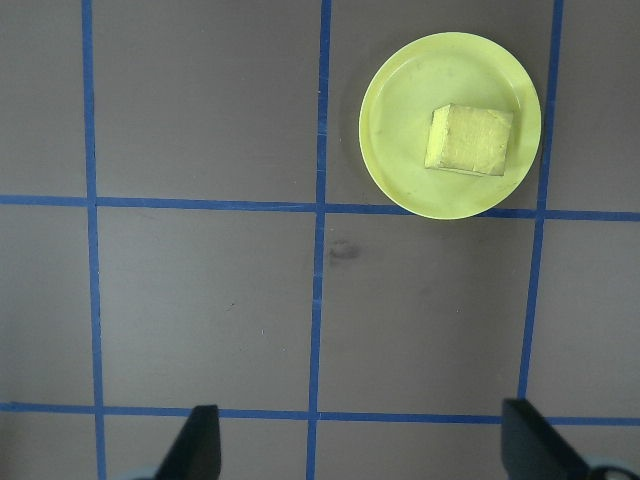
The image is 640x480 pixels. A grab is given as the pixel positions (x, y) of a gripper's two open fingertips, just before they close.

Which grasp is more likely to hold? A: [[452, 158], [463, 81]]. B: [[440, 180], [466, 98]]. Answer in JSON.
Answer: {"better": "B", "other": "finger_hits_object"}

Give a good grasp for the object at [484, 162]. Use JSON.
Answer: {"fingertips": [[421, 140], [508, 148]]}

